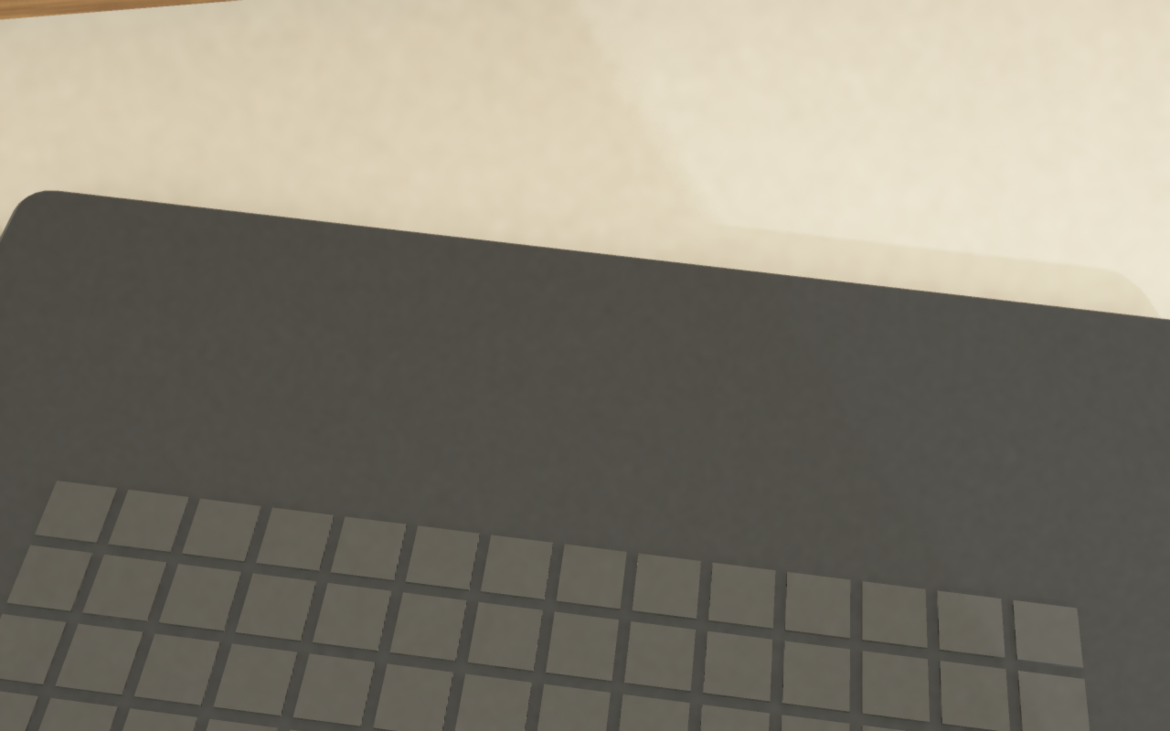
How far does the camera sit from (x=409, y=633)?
32.7cm

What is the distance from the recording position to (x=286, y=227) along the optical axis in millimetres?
403

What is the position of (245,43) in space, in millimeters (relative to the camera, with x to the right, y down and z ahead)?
(-118, -112, 467)

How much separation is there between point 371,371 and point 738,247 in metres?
0.12

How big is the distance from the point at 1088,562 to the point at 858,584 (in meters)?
0.06

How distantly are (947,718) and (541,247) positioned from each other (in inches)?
6.94

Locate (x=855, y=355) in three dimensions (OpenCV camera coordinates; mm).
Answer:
(77, -3, 382)

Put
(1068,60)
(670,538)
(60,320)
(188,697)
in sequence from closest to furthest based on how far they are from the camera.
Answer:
(188,697) → (670,538) → (60,320) → (1068,60)

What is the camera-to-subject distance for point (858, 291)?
0.40 meters

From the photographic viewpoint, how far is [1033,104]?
464 mm

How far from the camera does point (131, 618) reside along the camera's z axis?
326mm

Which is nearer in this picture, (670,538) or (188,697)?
(188,697)

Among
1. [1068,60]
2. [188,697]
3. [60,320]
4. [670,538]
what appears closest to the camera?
[188,697]

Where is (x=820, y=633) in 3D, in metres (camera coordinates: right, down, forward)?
(0.058, 0.066, 0.331)

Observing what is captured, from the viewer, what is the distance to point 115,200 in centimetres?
40.7

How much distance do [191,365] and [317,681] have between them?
10.3cm

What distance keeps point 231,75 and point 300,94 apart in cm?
2.6

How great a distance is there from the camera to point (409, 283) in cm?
39.2

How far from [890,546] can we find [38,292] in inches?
9.78

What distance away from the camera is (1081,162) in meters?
0.45

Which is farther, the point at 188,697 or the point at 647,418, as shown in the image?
the point at 647,418

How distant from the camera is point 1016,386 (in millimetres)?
378

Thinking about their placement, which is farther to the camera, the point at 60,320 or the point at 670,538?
the point at 60,320
